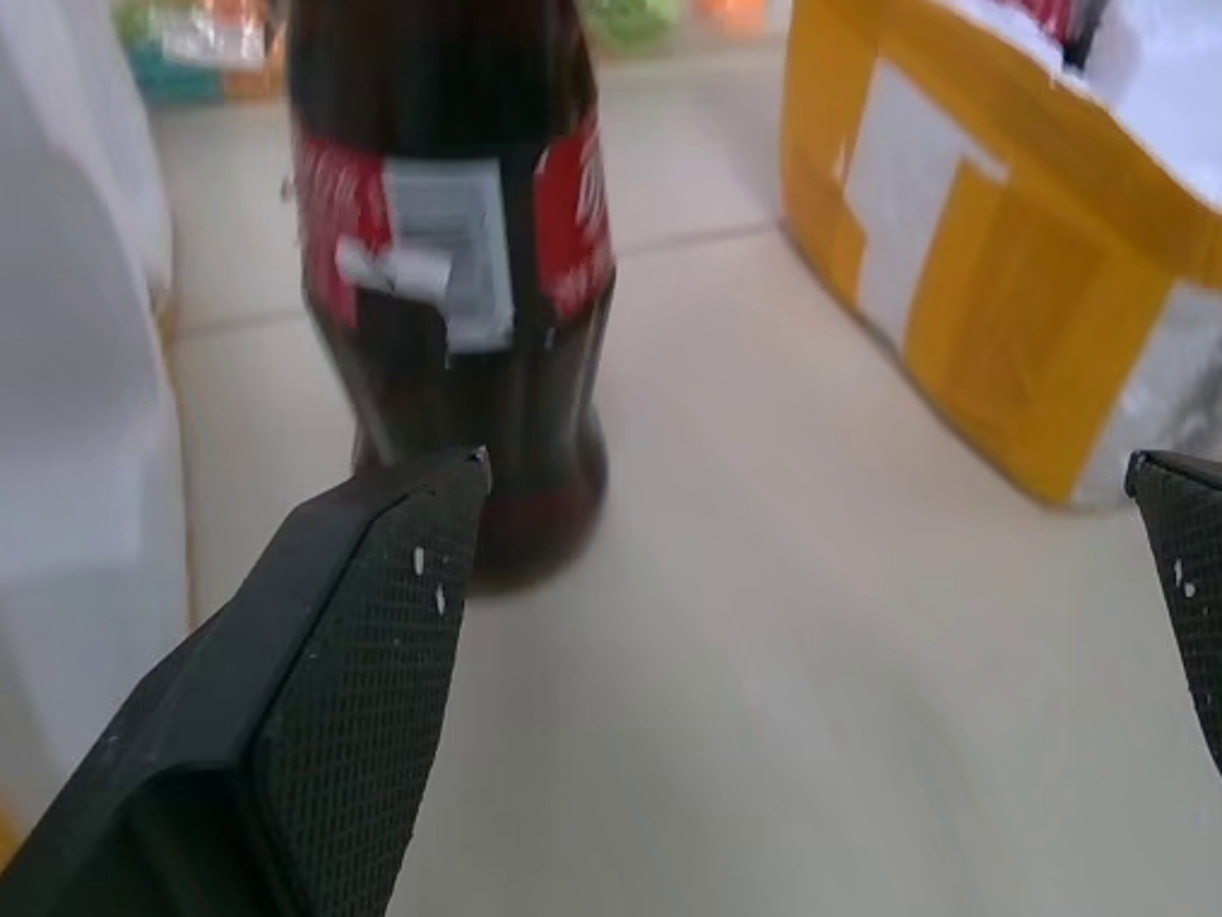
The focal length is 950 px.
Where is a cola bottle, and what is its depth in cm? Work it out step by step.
Position in the image: (460, 270)
Edge pixels: (300, 213), (602, 188)
Span in the image = √((602 - 300)² + (213 - 188)²) = 303 px
Actual span ≈ 5.1 cm
Distance from the camera = focal length · actual span / span in the image = 950 · 5.1 / 303 = 16.0 cm
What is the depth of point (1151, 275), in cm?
19.5
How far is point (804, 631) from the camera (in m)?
0.213
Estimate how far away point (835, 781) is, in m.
0.187
